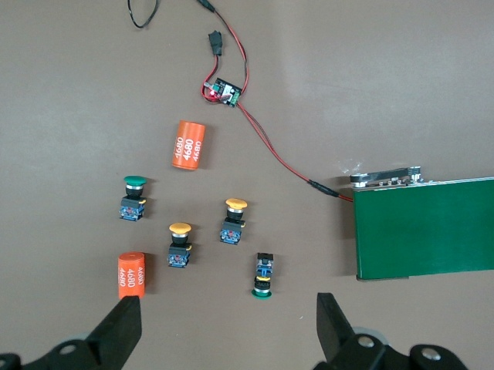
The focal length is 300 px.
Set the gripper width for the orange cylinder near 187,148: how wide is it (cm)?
about 4.3 centimetres
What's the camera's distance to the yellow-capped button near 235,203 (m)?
about 0.528 metres
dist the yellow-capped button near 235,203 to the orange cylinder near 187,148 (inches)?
about 5.0 inches
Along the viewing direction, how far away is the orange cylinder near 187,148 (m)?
about 0.509 metres
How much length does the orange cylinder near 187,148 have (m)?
about 0.080 metres
